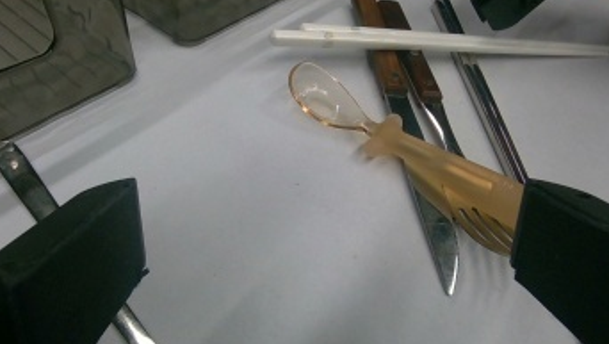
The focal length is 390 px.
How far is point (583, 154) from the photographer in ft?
0.700

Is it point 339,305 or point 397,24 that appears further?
point 397,24

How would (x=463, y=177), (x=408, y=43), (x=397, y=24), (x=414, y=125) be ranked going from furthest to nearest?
(x=397, y=24)
(x=408, y=43)
(x=414, y=125)
(x=463, y=177)

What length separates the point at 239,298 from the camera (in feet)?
0.447

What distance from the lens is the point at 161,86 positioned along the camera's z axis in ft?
0.638

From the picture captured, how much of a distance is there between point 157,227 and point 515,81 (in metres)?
0.228

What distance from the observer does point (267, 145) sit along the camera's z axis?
0.182 meters

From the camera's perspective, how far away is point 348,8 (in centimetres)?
27.0

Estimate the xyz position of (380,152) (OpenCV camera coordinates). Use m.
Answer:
(0.036, -0.009, 0.186)

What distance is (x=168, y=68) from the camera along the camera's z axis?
0.203 metres

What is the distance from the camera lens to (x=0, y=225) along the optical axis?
0.138 metres

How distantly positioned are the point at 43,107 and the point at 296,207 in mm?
118

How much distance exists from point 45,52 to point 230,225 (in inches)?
3.99

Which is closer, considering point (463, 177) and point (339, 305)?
point (339, 305)

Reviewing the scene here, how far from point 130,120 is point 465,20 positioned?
0.243 m

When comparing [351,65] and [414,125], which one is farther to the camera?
[351,65]

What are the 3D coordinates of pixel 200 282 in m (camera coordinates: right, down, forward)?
(-0.037, 0.039, 0.138)

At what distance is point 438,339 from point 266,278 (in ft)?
0.214

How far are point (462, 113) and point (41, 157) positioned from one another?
0.687 feet

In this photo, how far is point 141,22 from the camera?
22.3 centimetres

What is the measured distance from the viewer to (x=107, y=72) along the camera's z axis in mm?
179

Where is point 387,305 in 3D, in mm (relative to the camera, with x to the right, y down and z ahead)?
(30, 49, 144)

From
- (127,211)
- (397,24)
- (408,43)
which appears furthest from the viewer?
(397,24)
